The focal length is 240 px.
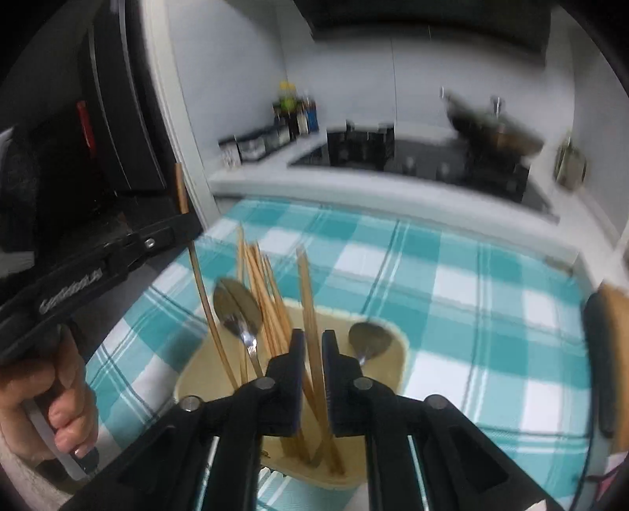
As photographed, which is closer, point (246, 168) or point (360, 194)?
point (360, 194)

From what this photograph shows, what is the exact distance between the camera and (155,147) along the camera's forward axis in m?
0.563

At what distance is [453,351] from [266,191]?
54.6cm

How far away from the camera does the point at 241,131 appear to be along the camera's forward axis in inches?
28.77

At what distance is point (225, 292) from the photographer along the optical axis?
189 millimetres

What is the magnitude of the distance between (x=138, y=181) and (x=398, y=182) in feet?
3.364

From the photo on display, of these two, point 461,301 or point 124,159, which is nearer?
point 461,301

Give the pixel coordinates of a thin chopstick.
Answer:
(203, 291)

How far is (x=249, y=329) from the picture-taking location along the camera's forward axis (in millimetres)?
198

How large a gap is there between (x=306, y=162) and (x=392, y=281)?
439 mm

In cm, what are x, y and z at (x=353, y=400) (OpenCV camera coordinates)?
(1.5, 4.4, 7.4)

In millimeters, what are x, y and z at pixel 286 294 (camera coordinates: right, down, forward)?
(-37, 35, 375)

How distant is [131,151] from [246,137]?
0.524 m

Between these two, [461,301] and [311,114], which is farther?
[311,114]

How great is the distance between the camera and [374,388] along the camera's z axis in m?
0.074

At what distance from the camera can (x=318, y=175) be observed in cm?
55.3

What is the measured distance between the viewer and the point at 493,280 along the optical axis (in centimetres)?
32.8

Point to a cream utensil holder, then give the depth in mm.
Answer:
[397, 354], 163 mm

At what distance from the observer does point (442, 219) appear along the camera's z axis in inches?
16.62
